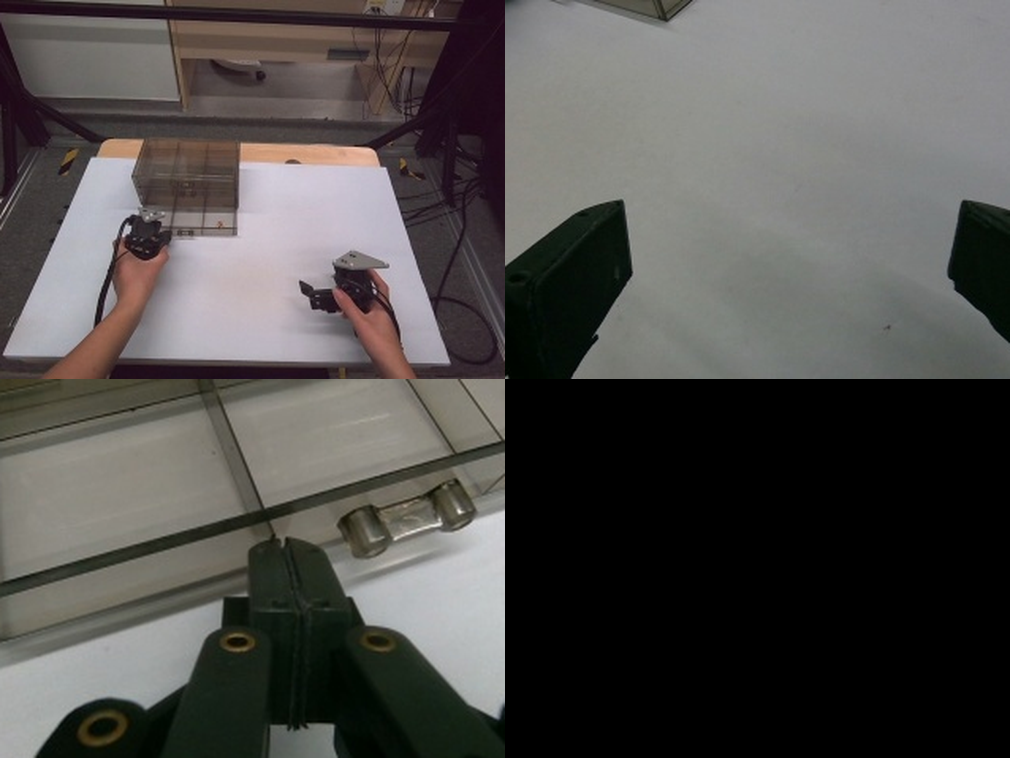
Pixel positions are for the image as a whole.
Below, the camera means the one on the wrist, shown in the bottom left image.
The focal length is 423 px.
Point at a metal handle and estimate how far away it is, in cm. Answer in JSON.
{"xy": [409, 517], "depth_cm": 9.7}
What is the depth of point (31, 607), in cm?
8.6
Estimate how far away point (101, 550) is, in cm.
12.1
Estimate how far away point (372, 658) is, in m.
0.06
